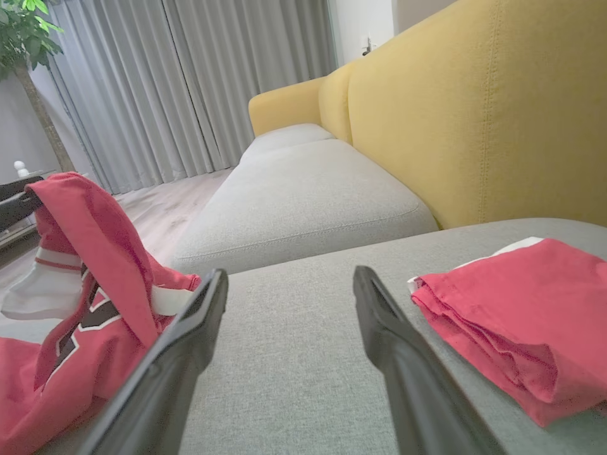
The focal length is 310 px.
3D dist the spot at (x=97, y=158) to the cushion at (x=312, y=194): 374 centimeters
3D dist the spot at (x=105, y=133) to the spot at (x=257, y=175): 330 centimeters
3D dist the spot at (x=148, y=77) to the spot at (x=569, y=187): 377 centimeters
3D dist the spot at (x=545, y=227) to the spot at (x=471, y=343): 29 centimeters
